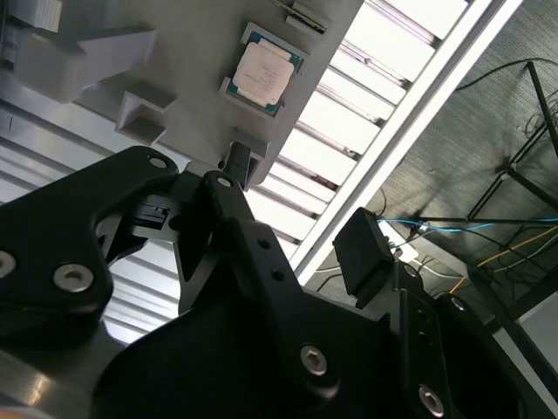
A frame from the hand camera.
**Question:** Give me the range from the camera to the cpu seen at (263,72). Measure in cm.
**Answer:** That's 28.9 cm.

**Question:** Which one is more in the foreground, the surface at (336,145) or the surface at (254,20)?
**Answer:** The surface at (254,20) sits closer.

**Question:** Give me the range from the camera to the surface at (364,161). Measure in cm.
**Answer:** The surface at (364,161) sits about 34.9 cm away.

**Question:** Let me know the depth of the surface at (234,63). Measure in cm.
**Answer:** 30.0 cm.

**Question:** In this image, is the surface at (49,17) over 40 cm away from the camera? Reply YES or NO.
**Answer:** NO

**Question:** Guess how far the surface at (147,13) is from the lens. Measure in cm.
**Answer:** Roughly 28.3 cm from the viewpoint.

